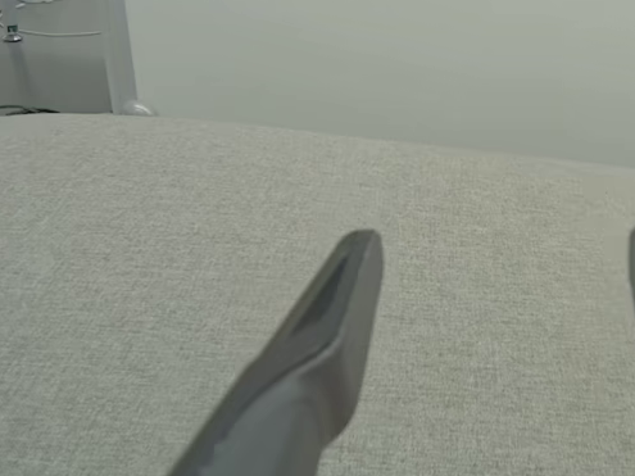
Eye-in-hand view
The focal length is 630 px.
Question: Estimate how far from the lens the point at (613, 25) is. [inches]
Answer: 22.4

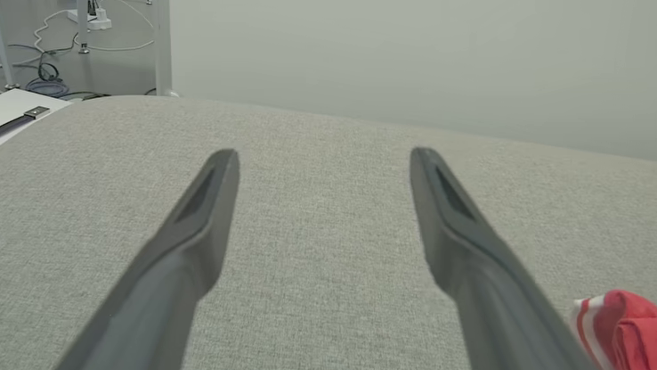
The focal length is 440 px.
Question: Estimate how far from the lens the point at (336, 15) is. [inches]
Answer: 26.1

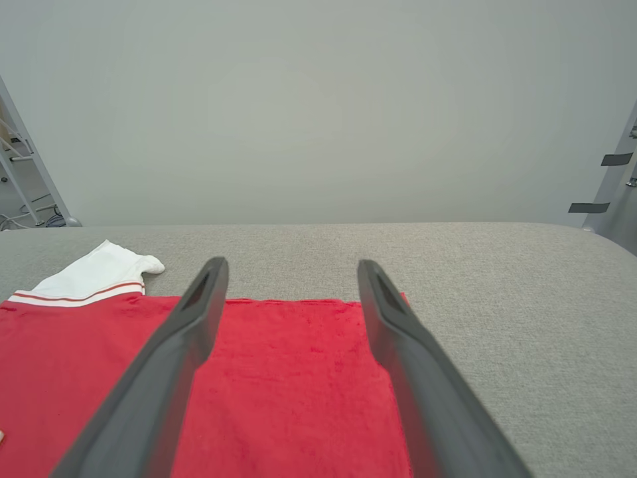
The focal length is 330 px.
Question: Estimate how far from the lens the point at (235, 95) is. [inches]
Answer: 22.6

